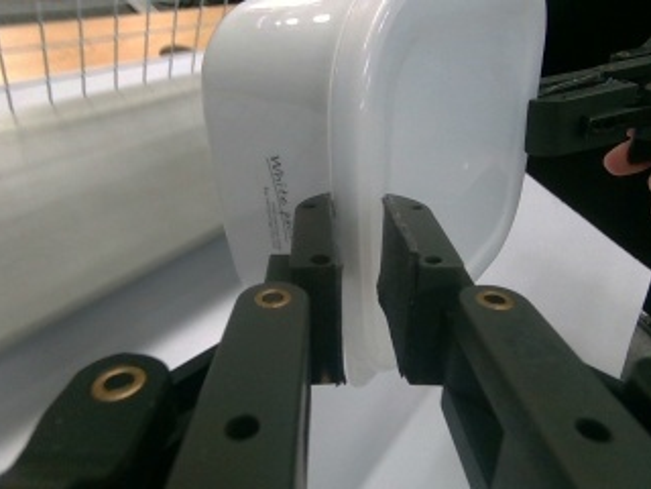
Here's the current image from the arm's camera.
How do the spot at (546, 300) and the spot at (316, 90) compare, which is closer to the camera?

spot at (316, 90)

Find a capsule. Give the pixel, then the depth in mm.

not found

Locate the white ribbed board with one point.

white ribbed board not visible

Of the tub near (377, 113) and the spot at (493, 396), which is a longer way from the camera?

tub near (377, 113)

